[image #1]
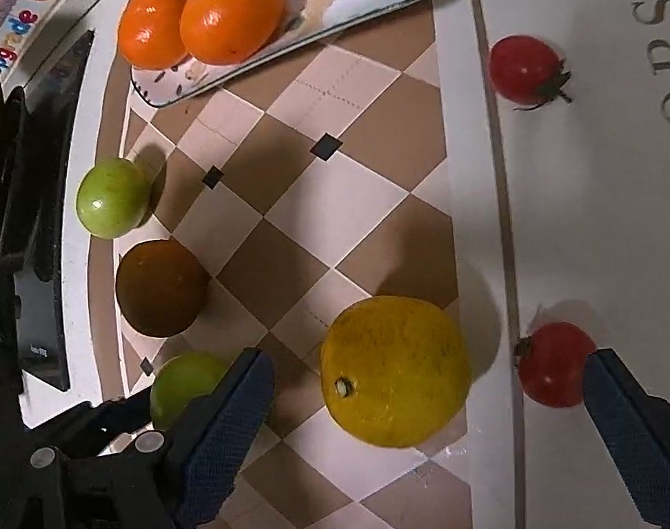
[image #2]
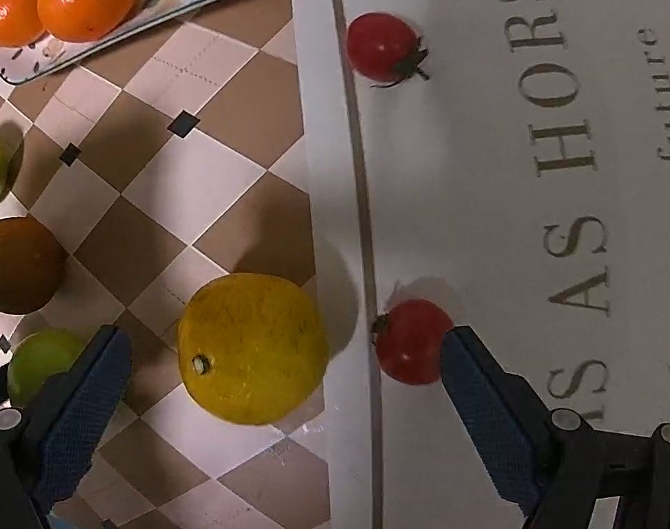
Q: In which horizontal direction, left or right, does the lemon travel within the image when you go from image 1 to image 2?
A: left
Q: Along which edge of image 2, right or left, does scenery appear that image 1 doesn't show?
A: right
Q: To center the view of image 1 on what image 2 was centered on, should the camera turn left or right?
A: right
